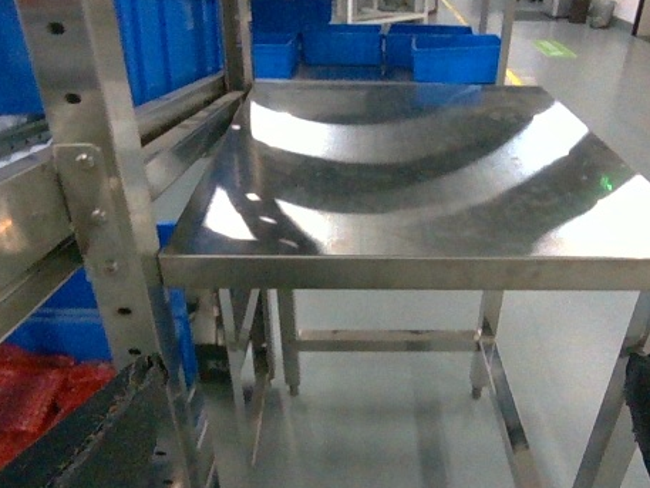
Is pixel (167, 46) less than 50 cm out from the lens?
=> No
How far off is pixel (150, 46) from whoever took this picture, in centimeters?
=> ~81.6 cm
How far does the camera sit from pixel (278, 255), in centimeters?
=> ~53.4 cm
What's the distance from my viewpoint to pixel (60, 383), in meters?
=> ~0.940 m
